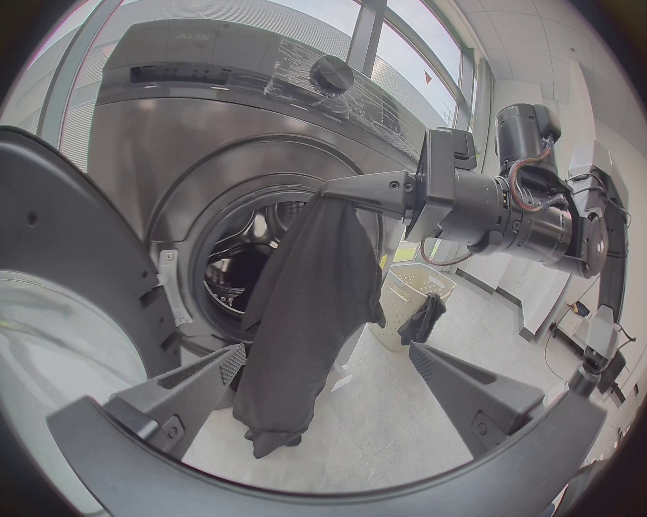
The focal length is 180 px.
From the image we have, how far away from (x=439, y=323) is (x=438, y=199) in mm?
1344

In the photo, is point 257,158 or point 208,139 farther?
point 257,158

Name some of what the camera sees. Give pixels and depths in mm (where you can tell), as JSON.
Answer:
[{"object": "garment", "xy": [303, 296]}, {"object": "dark cloth", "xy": [421, 322], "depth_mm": 574}]

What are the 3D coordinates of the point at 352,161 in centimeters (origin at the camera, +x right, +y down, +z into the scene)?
(5.0, -15.7, 26.4)

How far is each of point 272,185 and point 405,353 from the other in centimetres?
95.6

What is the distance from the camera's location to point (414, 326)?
583 mm

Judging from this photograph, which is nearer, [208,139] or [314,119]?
[208,139]

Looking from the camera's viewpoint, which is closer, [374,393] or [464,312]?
[374,393]

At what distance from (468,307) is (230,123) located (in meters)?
2.057

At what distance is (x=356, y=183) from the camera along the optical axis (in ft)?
0.440

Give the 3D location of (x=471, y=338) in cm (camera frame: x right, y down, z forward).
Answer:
(105.8, 58.1, 94.7)

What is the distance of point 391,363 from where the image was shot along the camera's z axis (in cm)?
71.2

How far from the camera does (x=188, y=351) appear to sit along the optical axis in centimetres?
25.1

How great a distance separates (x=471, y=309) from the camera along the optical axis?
134.7cm

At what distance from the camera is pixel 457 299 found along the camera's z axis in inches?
58.58

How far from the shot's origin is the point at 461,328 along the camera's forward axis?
3.436 ft

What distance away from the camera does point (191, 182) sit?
0.554 feet

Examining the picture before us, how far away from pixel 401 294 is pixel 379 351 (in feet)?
1.096
